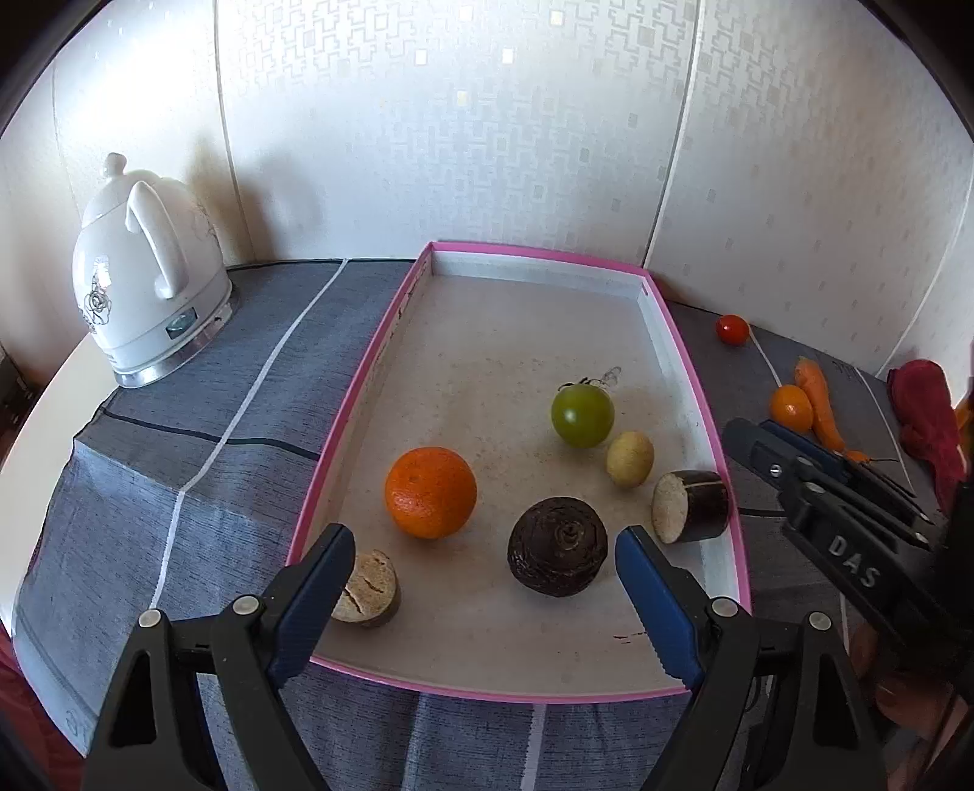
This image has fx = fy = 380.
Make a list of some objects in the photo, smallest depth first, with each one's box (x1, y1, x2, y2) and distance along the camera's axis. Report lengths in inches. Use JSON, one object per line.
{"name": "eggplant piece", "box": [331, 551, 401, 627], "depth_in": 4.8}
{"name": "eggplant piece", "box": [651, 470, 729, 544], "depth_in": 5.5}
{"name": "eggplant piece", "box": [507, 497, 608, 597], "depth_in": 5.5}
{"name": "orange fruit", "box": [384, 447, 477, 539], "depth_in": 5.6}
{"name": "small potato", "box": [606, 431, 654, 489], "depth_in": 6.6}
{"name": "green tomato", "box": [551, 383, 614, 448], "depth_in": 7.0}
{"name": "white tray", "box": [289, 243, 750, 703], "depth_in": 9.3}
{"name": "red cherry tomato", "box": [716, 315, 749, 346], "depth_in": 10.2}

